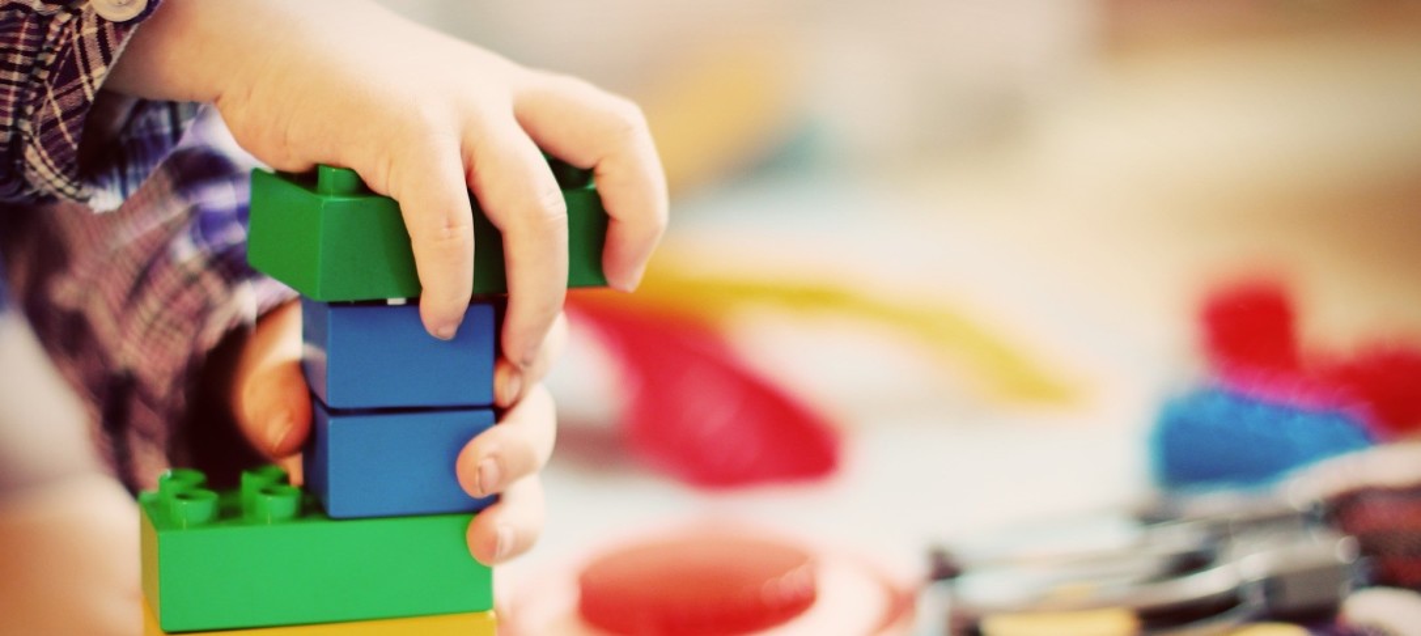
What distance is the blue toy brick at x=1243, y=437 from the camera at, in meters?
0.607
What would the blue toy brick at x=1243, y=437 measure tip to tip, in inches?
2.4
